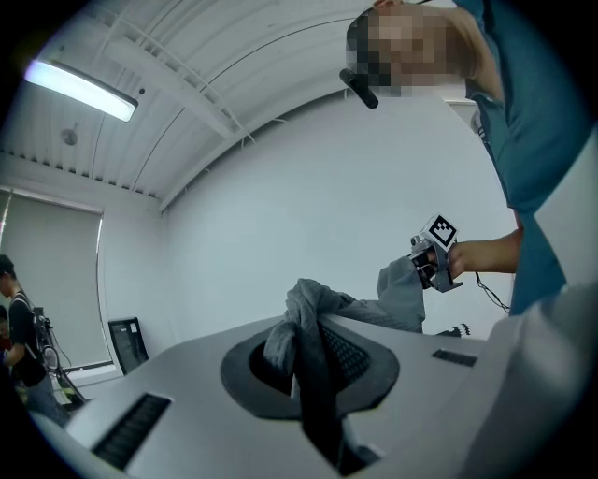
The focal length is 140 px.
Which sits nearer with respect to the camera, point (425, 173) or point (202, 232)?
point (425, 173)

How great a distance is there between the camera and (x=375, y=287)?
0.784 m

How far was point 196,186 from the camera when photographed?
1647mm

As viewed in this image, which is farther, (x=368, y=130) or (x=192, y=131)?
(x=192, y=131)

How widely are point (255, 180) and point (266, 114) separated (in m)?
0.662

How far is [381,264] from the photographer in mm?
787

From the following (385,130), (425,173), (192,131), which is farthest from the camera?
(192,131)

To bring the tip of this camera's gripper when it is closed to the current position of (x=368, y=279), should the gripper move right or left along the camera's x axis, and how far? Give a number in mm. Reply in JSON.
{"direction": "right", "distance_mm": 417}

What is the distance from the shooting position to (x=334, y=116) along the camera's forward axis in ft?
3.332

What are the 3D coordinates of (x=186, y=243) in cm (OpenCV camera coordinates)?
(-150.2, 4.8, 156.8)

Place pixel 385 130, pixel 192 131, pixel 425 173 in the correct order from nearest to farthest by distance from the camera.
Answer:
pixel 425 173
pixel 385 130
pixel 192 131

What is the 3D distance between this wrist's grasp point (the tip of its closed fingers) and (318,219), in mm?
891

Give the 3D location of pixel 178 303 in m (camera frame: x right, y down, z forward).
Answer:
(-1.715, 0.900, 1.529)

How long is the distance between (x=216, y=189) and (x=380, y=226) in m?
1.688

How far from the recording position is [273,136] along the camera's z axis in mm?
1237

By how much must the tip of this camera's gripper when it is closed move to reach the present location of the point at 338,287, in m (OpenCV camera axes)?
(0.241, 0.254, 0.757)

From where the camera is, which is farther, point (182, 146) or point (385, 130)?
point (182, 146)

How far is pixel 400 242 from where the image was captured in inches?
29.86

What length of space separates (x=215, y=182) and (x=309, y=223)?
131.5 cm

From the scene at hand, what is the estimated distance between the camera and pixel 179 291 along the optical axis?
5.046 feet

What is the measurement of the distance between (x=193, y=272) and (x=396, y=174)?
219.9cm

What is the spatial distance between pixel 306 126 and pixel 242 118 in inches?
27.87

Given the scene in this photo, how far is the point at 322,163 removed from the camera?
1005 millimetres

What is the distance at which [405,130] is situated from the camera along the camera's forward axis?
783 mm

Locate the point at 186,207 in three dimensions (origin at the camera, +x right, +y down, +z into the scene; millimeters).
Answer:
(-1641, -476, 1684)

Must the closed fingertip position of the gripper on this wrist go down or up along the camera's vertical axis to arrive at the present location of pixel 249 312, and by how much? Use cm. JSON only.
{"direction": "down", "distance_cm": 56.2}

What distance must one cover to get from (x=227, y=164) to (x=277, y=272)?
1389 millimetres
